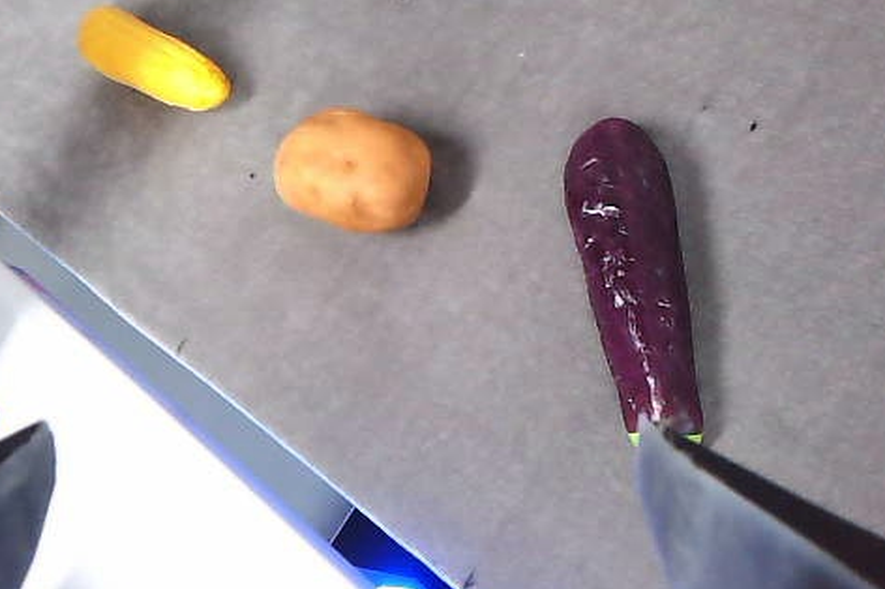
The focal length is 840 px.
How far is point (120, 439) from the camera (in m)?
0.510
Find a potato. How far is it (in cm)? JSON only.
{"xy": [353, 169], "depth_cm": 42.2}
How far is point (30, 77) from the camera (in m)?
0.638
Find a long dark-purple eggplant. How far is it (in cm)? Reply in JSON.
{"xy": [619, 197], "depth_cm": 37.2}
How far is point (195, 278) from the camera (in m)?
0.517
